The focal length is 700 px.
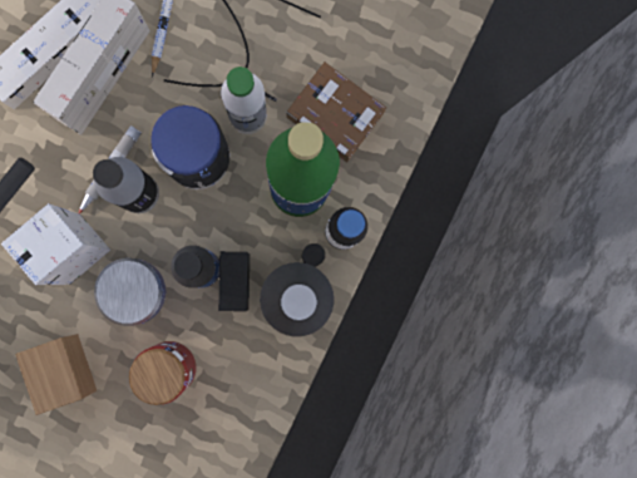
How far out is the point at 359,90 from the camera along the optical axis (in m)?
0.879

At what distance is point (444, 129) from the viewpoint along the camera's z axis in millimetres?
1883

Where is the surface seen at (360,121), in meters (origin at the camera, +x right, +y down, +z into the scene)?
(0.052, -0.147, 0.876)

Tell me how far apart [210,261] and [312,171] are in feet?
0.630

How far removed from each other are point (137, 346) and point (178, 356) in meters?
0.105

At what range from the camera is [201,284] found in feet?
2.607

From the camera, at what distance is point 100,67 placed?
832mm

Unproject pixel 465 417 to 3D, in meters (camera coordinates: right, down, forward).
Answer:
(0.215, 0.261, 1.026)

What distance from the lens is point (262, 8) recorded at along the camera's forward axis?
91.8 centimetres

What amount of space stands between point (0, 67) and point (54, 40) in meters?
0.075

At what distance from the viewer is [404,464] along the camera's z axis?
1212 millimetres

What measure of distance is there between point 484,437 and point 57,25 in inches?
29.94

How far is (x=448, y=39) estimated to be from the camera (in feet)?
3.039

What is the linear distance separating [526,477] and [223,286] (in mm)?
396

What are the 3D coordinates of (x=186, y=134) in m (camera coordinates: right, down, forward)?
(-0.150, -0.118, 0.788)

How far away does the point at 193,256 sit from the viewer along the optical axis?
760mm

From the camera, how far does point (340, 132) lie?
0.874 m

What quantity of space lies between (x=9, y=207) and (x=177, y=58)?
0.958ft
